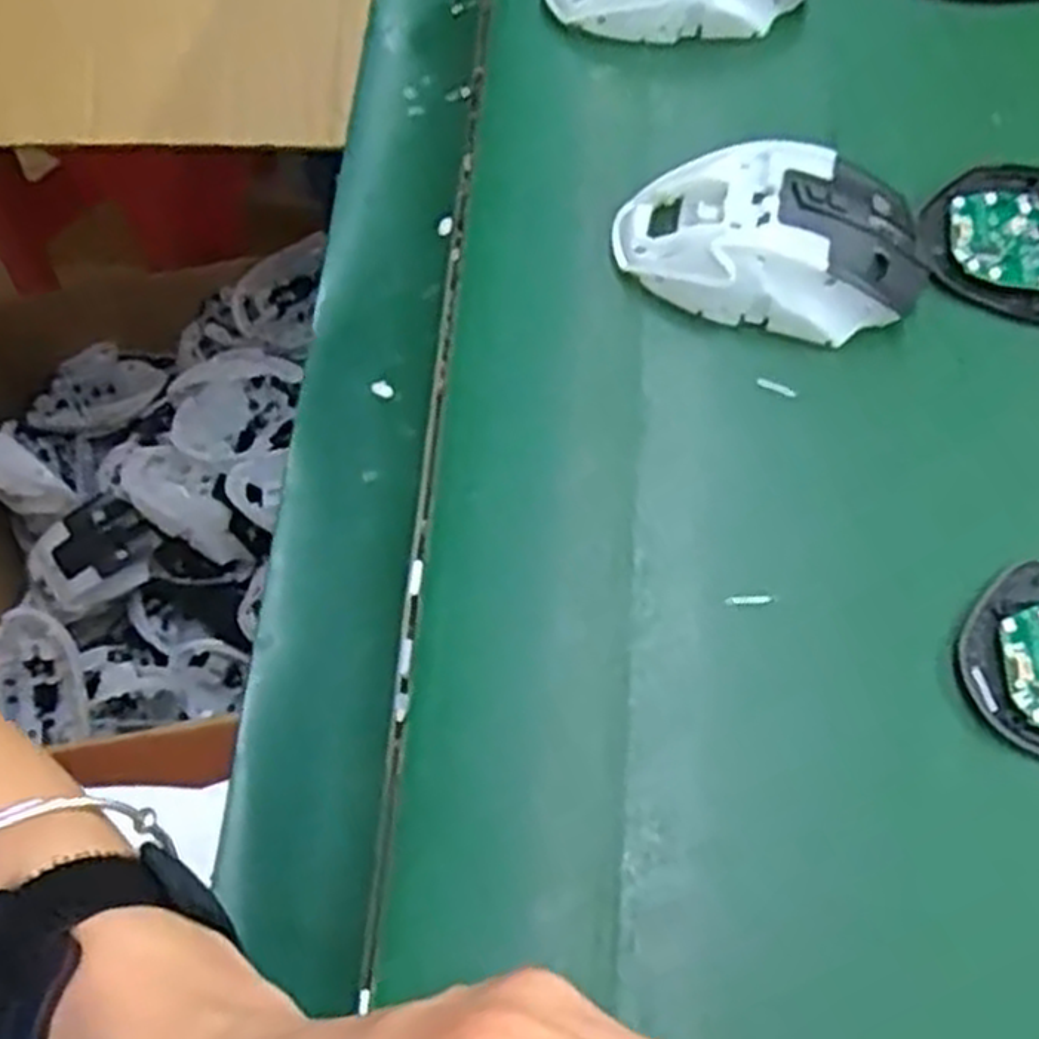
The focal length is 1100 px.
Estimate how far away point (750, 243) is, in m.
0.401
